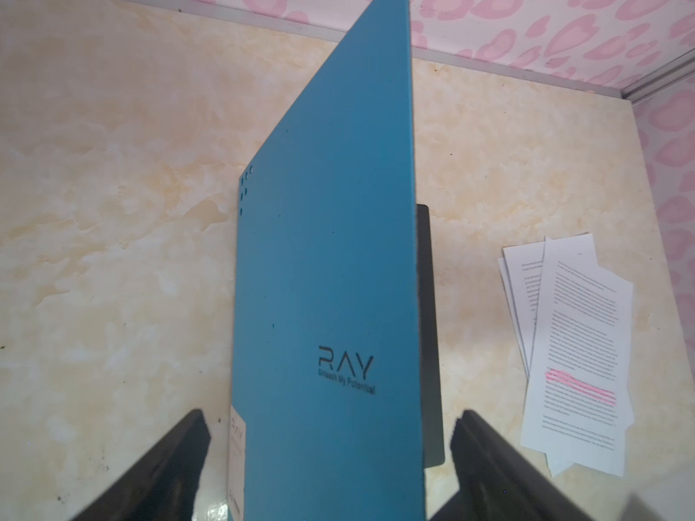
> Compare the point at x=650, y=344 with the point at x=506, y=473: which one is closer to the camera?
the point at x=506, y=473
> How far is the point at x=345, y=193 from where the picture was taken?
13.8 cm
> Distance to the point at x=535, y=432 exceeds distance to the point at x=146, y=183 by how much?
14.5 cm
> Checking: how far is the point at x=170, y=492 from the point at x=345, y=193?
11.7 cm
> Please report the distance between the lens and the point at x=345, y=358.
13.1 cm
